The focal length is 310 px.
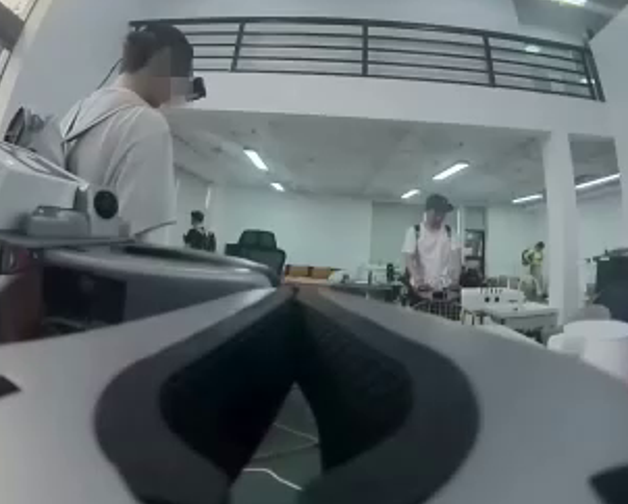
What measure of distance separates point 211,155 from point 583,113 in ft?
17.33

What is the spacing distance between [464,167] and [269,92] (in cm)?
311.3

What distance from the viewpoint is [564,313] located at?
2.80m

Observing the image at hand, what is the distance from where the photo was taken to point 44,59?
6.687 feet

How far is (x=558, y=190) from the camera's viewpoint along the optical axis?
9.031 ft

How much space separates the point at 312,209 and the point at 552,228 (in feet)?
13.49

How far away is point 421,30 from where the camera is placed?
2924 mm

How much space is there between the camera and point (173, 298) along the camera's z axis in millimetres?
121

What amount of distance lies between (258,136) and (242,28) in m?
1.49

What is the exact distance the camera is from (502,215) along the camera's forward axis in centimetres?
511.2

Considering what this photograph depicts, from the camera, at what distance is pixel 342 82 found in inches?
113.50

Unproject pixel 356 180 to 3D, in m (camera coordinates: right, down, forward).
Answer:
(0.760, -1.237, 5.450)

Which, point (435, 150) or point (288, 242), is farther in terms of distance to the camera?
point (288, 242)

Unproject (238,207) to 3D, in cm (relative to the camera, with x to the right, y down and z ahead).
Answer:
(-150.3, -83.9, 612.9)

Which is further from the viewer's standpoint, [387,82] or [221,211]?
[221,211]

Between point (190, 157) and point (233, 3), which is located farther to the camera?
point (190, 157)

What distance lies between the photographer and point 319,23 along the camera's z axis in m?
2.99
